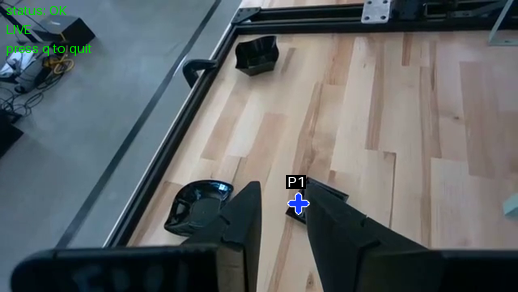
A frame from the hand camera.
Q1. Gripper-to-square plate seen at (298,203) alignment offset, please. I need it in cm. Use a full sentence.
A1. To face the square plate seen at (298,203) head-on, the hand should translate 4.0 centimetres to the right and 13.8 centimetres down.

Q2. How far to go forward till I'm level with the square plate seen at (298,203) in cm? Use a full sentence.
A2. The remaining forward travel before the fingers are even with the square plate seen at (298,203) is 21.5 centimetres.

